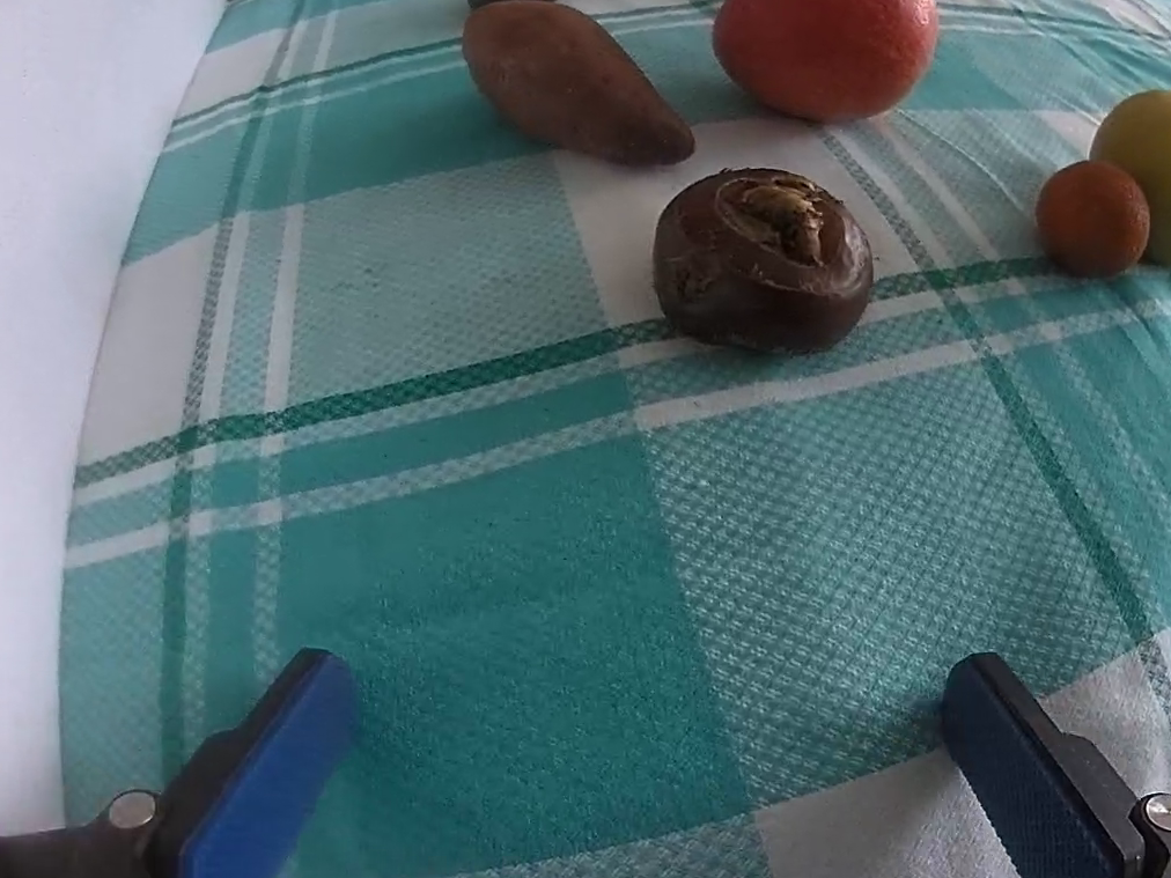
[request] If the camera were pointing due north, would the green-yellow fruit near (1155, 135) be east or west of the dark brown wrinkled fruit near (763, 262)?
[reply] east
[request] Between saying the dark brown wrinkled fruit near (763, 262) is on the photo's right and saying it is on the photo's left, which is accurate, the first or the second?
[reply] the first
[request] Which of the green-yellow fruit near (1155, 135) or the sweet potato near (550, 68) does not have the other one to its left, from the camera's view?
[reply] the sweet potato
